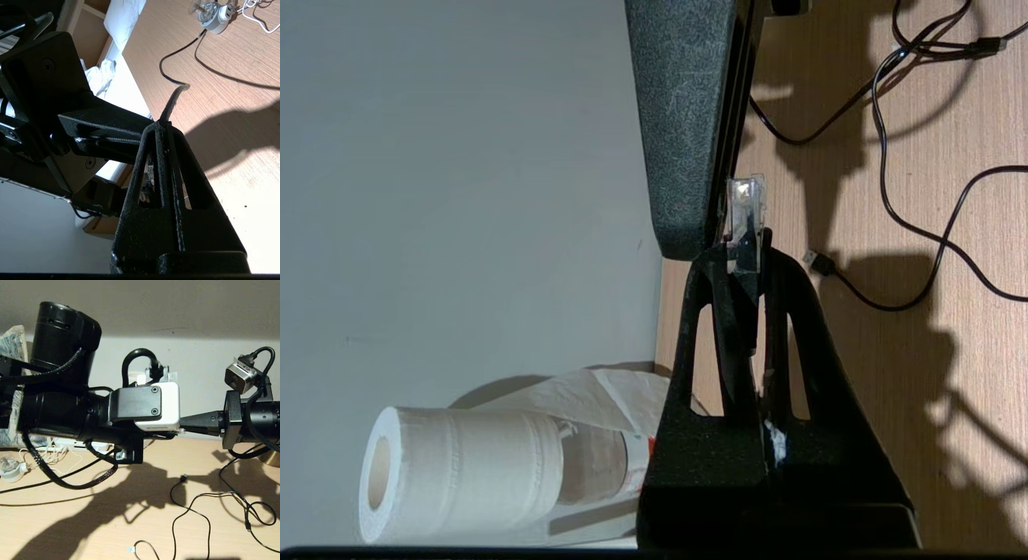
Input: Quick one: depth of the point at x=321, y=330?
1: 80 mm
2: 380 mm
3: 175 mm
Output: 2
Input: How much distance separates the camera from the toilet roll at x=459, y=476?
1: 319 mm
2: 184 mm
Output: 1
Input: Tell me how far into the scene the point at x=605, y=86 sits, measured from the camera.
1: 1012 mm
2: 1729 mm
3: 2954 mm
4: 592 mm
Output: 4
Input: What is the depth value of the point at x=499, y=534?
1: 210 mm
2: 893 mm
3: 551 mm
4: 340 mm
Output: 4
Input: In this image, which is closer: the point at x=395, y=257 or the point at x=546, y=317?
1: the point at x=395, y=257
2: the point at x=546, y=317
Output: 1
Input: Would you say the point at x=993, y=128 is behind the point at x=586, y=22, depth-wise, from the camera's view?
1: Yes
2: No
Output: 2
